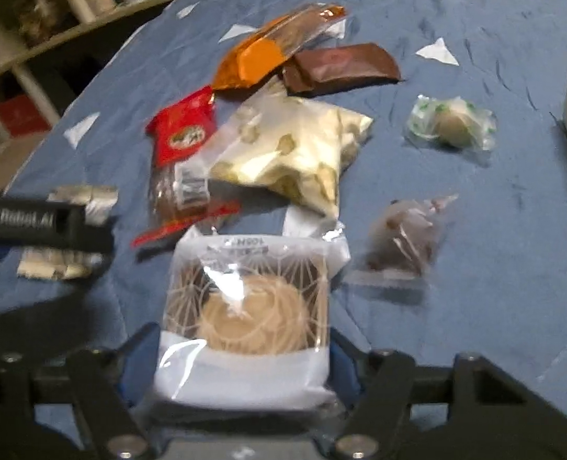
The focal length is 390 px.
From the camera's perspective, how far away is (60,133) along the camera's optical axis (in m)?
0.34

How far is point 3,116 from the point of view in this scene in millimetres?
1027

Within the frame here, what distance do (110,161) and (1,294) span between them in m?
0.13

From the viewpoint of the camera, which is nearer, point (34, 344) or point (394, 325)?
point (394, 325)

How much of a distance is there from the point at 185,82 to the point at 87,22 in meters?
0.58

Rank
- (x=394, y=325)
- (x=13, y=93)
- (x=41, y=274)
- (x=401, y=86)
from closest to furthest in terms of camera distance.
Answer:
(x=394, y=325) → (x=41, y=274) → (x=401, y=86) → (x=13, y=93)

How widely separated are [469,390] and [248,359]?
0.07 meters

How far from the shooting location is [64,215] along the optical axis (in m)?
0.15

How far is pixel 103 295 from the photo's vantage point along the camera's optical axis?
204 mm

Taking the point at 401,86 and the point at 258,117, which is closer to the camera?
the point at 258,117

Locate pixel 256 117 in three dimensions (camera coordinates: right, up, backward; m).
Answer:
(-0.016, 0.070, -0.235)

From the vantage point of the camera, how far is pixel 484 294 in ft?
0.53

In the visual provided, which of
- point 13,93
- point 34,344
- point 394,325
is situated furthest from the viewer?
point 13,93

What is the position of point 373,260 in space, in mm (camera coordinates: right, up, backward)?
(42, -14, -176)

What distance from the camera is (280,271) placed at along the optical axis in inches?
5.58

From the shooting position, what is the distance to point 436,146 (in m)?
0.23

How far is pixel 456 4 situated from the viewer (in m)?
0.32

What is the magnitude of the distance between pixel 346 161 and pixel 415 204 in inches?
2.61

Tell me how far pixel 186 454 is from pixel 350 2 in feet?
1.39

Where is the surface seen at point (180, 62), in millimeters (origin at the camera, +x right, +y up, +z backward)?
(-98, 166, -351)

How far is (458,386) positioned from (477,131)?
18.2 centimetres

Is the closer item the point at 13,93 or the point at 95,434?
the point at 95,434

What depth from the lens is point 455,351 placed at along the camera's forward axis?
0.15m
